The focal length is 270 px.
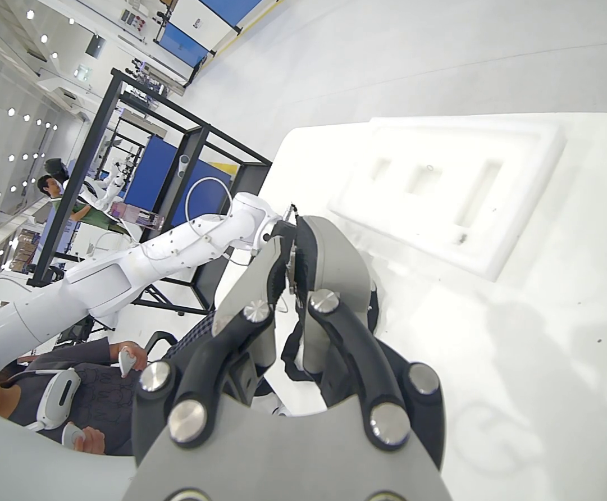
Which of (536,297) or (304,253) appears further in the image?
(536,297)

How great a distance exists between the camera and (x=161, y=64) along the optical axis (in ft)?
14.15

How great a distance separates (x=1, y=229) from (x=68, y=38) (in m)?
3.87

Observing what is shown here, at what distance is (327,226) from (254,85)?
10.712ft

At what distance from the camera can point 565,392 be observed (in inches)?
10.40

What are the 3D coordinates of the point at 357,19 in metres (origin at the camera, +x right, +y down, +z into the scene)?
(0.380, -1.632, 1.752)

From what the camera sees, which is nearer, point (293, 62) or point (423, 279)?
point (423, 279)

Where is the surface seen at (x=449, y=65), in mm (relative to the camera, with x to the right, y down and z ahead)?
(665, -842, 1147)

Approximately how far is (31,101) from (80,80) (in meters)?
0.98

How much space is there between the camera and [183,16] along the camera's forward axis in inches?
137.21

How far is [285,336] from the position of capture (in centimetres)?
57.2

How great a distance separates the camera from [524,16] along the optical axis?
3.093ft

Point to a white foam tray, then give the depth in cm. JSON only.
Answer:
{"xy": [490, 240], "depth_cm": 32.3}

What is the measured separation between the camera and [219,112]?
339.6 centimetres

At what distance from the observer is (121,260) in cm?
49.4

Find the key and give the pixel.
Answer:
(289, 214)

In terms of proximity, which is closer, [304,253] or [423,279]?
[304,253]

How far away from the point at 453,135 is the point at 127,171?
2.98 metres

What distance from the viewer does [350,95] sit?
62.49 inches
